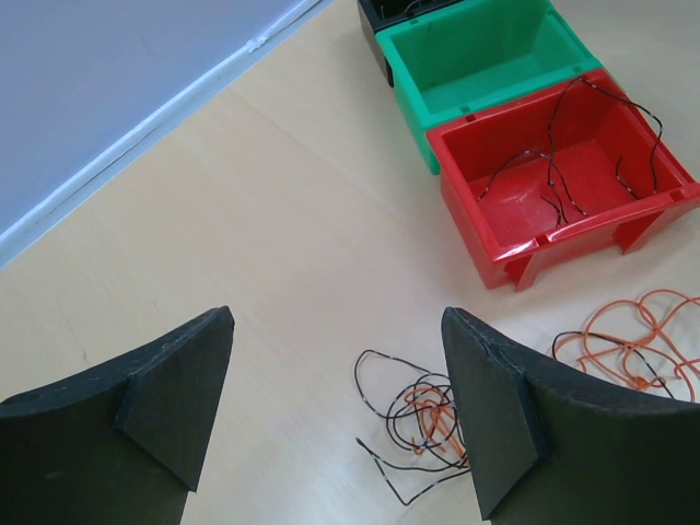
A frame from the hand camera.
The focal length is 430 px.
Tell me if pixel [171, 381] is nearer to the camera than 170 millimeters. yes
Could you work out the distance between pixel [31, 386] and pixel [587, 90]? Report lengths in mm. 531
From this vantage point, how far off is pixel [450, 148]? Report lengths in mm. 338
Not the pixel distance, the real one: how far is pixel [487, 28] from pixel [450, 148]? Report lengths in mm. 151
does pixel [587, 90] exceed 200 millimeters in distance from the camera yes
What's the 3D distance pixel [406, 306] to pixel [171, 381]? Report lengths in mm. 265
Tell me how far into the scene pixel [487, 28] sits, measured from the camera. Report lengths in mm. 398
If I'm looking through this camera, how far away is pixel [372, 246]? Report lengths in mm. 378
